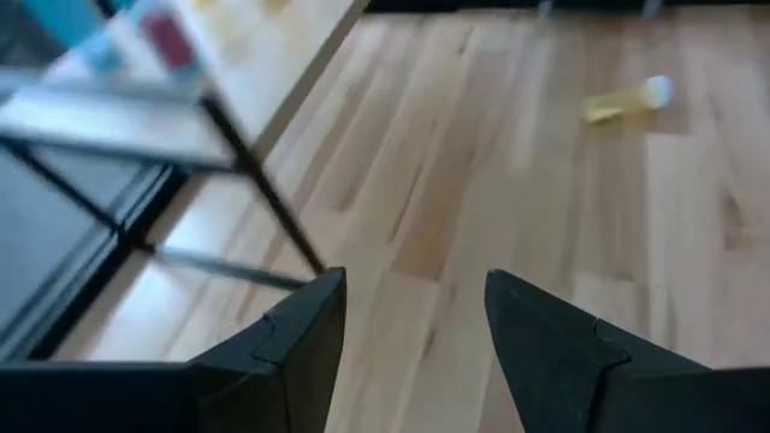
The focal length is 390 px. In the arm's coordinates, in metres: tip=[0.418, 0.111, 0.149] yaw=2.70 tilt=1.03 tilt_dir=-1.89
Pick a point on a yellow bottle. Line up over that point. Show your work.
Yellow bottle: pixel (647, 96)
Spot straight below the gripper: (457, 409)
Gap right in the image ≈ 0.183 m
Gap up in the image ≈ 0.226 m
Image right, in the arm's axes = (cos(yaw), sin(yaw)) = (cos(2.70), sin(2.70)) = (-0.904, 0.427)
Image up, in the arm's axes = (-sin(yaw), cos(yaw)) = (-0.427, -0.904)
Move = gap right × image right + gap up × image up = 0.183 × (-0.904, 0.427) + 0.226 × (-0.427, -0.904) = (-0.262, -0.126) m
Goal = tip + move = (0.418, 0.111) + (-0.262, -0.126) = (0.156, -0.015) m
Distance to move = √((-0.262)² + (-0.126)²) = 0.291 m
Lined up already (within 0.02 m)? 0.291 ≥ 0.02, so no
